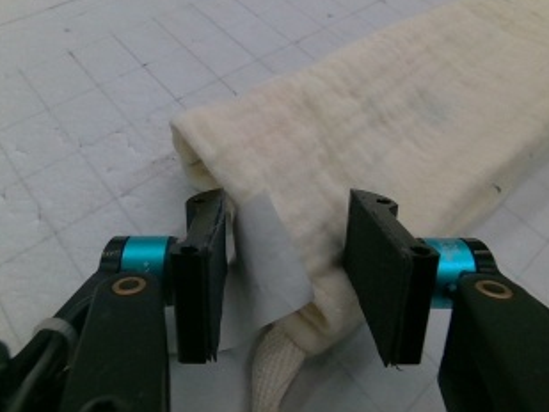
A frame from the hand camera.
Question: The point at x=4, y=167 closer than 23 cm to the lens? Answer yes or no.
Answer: Yes.

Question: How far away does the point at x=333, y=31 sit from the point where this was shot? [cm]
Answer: About 17.6 cm.

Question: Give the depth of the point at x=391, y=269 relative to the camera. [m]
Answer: About 0.072 m.

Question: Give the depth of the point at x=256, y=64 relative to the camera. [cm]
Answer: About 15.8 cm.

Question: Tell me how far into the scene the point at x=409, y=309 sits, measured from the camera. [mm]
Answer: About 70 mm.

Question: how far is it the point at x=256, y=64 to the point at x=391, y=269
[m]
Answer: About 0.115 m.

